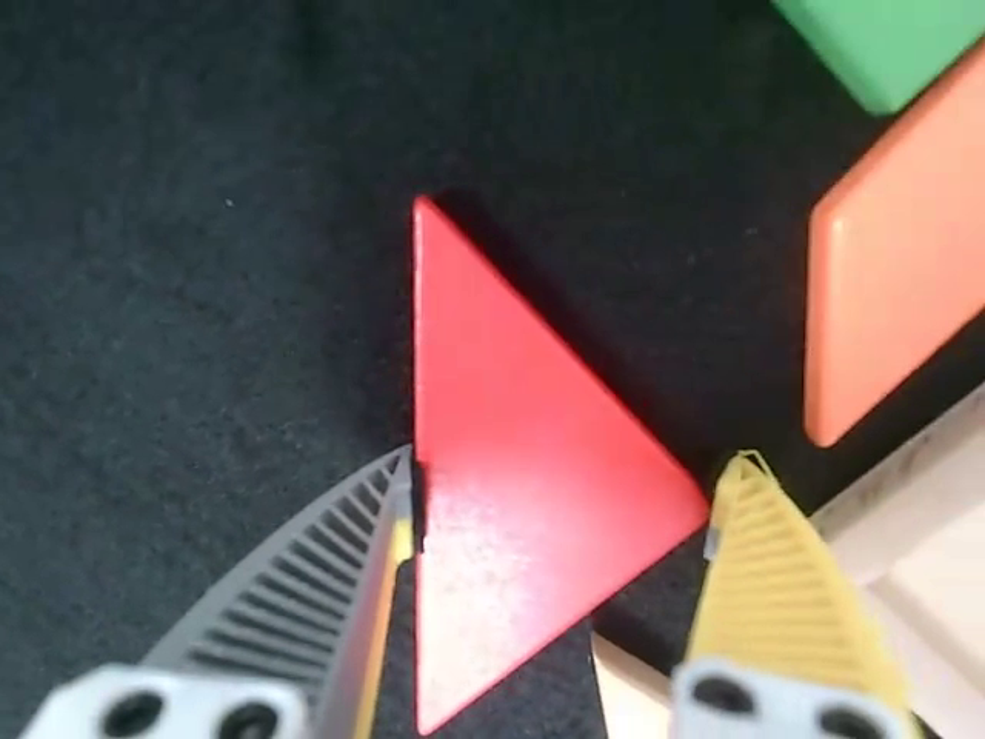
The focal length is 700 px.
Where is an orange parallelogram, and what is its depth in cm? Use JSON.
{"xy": [899, 293], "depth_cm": 9.8}
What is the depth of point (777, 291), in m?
0.105
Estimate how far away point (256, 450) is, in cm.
12.1
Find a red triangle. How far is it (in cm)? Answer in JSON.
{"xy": [522, 510], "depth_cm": 12.0}
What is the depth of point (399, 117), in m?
0.101
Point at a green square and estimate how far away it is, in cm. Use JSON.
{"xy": [893, 46], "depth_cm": 8.7}
